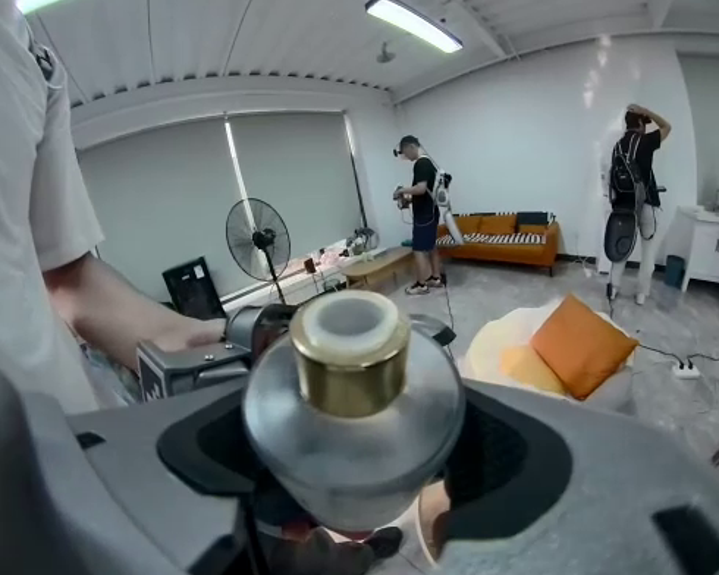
(1) Is the point at (x=405, y=125) less than 1.7 m out from the lens?
Solution: no
(2) How far away from the viewer does the point at (x=179, y=273) sit? Use m. No need to be exact. Use a full sentence.
Solution: The point at (x=179, y=273) sits 1.6 m from the camera.
(3) Is the point at (x=247, y=175) less than 2 m out from the lens?
Solution: no
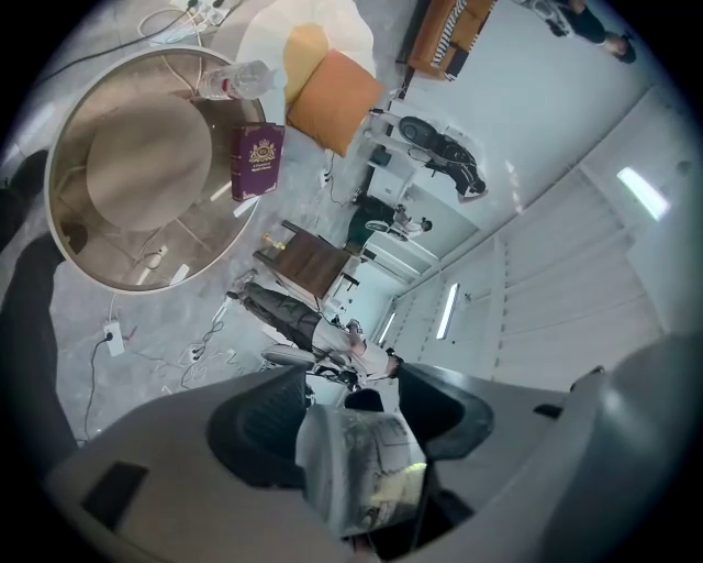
(4) Is the point at (x=256, y=328) less than 0.9 m out from the lens?
Solution: no
(5) How far away from the viewer does the point at (x=326, y=339) sit? Use m. No need to be exact. Use a full sentence.
Solution: The point at (x=326, y=339) sits 1.2 m from the camera.
(6) Is the point at (x=331, y=395) less than 3 m out from the lens?
Solution: no
